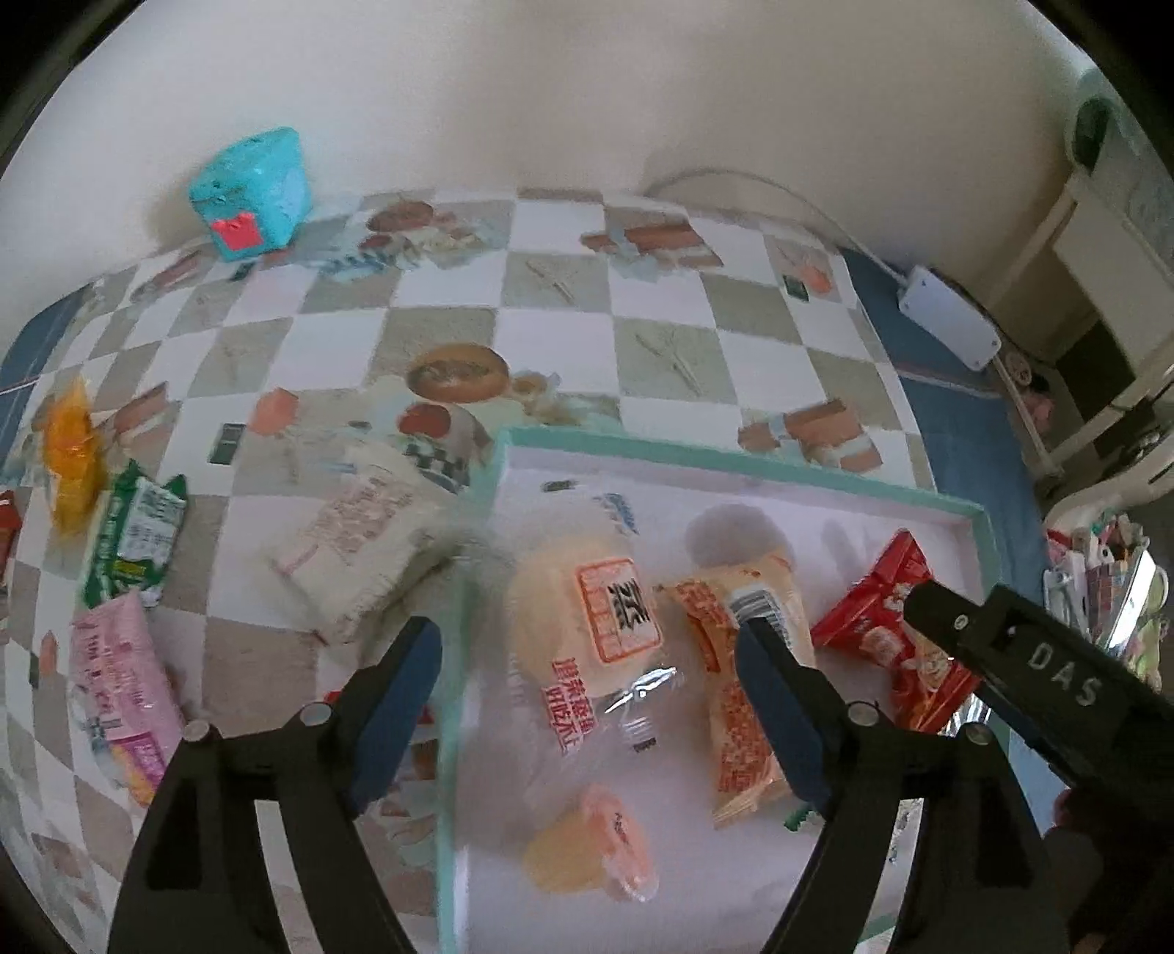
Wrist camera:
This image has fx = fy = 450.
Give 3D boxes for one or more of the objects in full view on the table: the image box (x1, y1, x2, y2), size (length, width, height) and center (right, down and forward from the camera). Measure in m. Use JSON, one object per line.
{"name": "white snack packet", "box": [266, 442, 460, 645], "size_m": [0.077, 0.073, 0.019], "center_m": [-0.095, 0.021, 0.168]}

